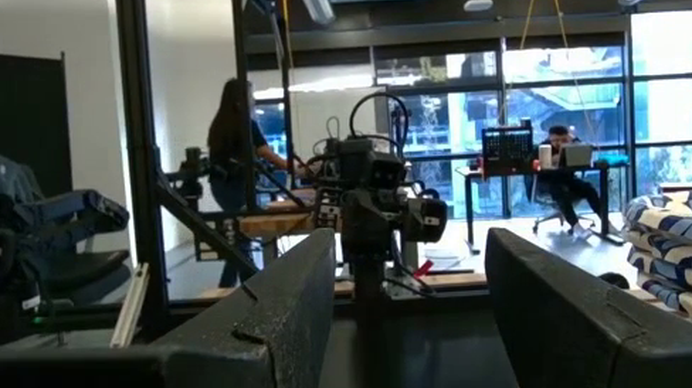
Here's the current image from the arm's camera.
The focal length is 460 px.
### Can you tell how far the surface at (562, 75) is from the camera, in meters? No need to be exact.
About 4.31 meters.

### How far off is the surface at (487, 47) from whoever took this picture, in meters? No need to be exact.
About 4.42 meters.

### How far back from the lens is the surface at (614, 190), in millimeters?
About 4278 millimeters.

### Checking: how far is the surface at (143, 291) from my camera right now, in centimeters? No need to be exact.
About 75 centimeters.

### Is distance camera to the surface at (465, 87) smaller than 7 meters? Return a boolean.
True

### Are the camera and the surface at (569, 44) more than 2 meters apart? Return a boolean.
True

